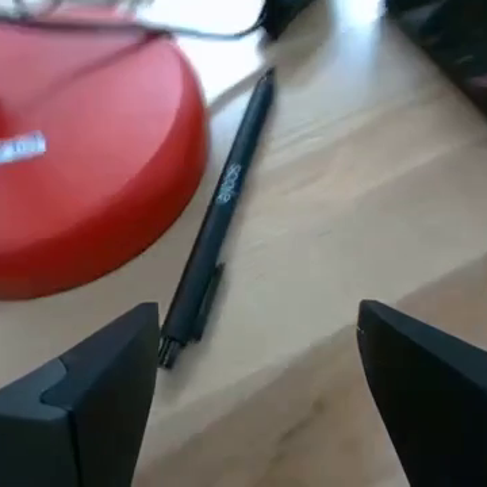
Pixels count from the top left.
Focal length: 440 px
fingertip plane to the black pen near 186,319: 0.033 meters
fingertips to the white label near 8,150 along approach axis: 0.072 meters
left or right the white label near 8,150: Left
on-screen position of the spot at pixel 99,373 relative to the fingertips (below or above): Below
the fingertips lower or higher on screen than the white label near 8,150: Lower
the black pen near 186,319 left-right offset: 0.024 meters to the left
